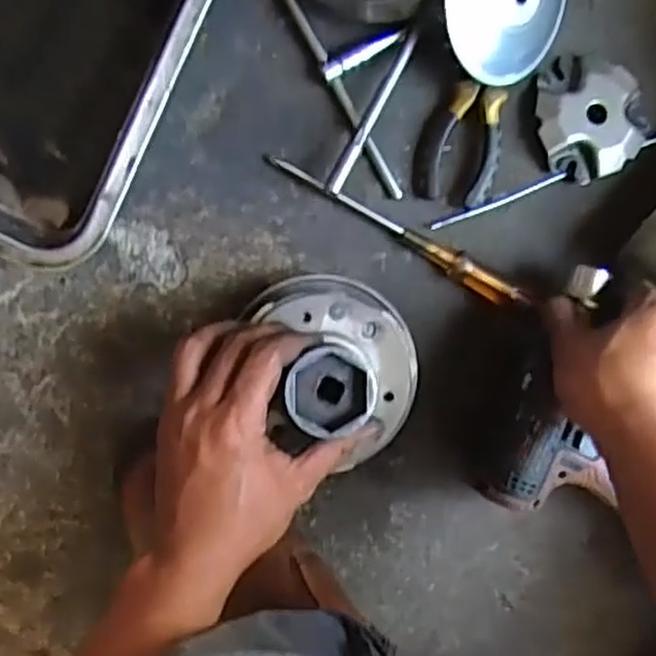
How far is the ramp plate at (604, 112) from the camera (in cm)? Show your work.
Edges: (584, 56), (584, 185)
Actual span ≈ 9.5 cm
Span in the image = 185 - 56 = 129 px
Focal length ≈ 730 px
Depth = focal length × actual span / span in the image = 730 × 9.5 / 129 = 53.8 cm
